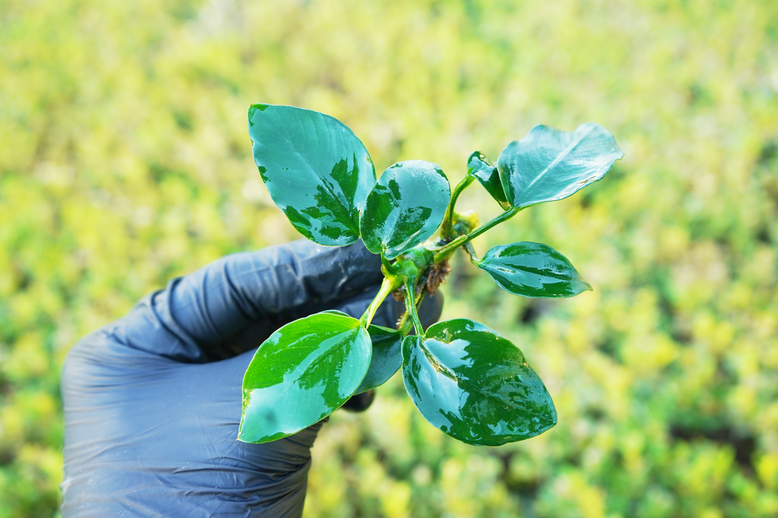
Is the width of the plant cutting above 6.6 centimetres?
yes
Determine the length of the glossy leaf near (476, 383). Measure in cm. No need to be exact.
The real-world length of the glossy leaf near (476, 383) comes to approximately 4 centimetres.
How long is the green stem near (473, 234) please? Measure in cm. No need to be exact.
The longest measurement of the green stem near (473, 234) is around 2 centimetres.
Tell me if the glossy leaf near (476, 383) would slide into a 1.2 centimetres opening without touching the sides.
no
Find the depth of the glossy leaf near (476, 383). Measure in cm. No need to be exact.
From the viewpoint of this photo, the glossy leaf near (476, 383) is 13 centimetres away.
